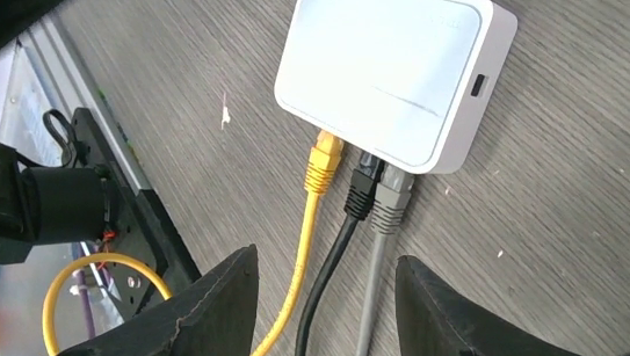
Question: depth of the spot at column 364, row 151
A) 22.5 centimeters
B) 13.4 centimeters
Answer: A

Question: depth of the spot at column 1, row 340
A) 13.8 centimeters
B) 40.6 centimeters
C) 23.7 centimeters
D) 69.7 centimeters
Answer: D

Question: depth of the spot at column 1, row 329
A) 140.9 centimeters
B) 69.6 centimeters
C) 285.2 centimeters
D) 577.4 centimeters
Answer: B

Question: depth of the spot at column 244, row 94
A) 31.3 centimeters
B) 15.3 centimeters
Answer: A

